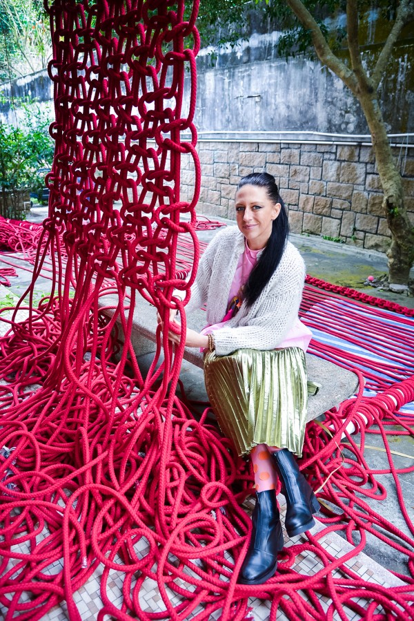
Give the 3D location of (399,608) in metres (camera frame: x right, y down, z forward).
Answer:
(0.48, 0.75, 1.20)

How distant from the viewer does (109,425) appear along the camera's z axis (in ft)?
5.18

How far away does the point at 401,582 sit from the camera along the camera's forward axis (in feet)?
4.22

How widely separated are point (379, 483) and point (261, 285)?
848 millimetres

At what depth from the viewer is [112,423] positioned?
160 centimetres

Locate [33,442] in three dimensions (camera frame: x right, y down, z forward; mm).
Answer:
(-590, 448, 1618)

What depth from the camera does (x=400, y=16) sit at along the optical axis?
153 inches

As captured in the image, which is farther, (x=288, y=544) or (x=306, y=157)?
(x=306, y=157)

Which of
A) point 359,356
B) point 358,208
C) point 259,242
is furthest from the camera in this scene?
point 358,208

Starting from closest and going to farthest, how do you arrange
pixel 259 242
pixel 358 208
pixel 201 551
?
pixel 201 551 < pixel 259 242 < pixel 358 208

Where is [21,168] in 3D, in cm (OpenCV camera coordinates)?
(-237, -180, 607)

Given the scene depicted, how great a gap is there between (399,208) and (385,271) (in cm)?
94

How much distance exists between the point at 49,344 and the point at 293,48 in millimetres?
5148

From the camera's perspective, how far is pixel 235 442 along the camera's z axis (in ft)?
4.98

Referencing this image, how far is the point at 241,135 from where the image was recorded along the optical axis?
6.81m

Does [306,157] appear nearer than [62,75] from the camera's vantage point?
No

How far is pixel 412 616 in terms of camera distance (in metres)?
1.17

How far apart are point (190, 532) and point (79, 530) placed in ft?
1.01

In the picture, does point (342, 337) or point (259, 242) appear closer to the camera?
point (259, 242)

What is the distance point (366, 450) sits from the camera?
6.44 ft

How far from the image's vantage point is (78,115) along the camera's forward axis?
168 cm

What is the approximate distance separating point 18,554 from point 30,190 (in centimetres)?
617

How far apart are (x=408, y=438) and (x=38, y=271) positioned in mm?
1822
